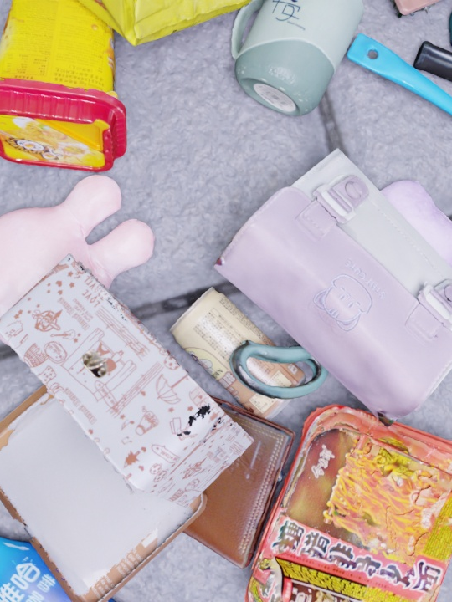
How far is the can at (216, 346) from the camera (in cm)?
66.7
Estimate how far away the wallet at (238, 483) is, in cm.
64.8
